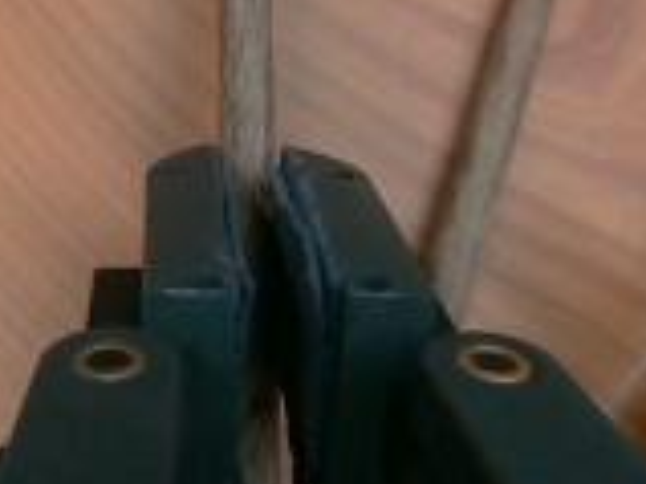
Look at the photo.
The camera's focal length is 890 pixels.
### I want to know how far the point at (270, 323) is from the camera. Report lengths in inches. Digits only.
3.8

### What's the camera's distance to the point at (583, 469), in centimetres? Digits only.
6.3

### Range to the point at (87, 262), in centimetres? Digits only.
12.0

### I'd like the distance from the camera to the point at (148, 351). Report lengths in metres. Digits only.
0.071

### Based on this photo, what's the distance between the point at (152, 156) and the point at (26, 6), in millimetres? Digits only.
30

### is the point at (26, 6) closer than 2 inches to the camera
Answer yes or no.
no

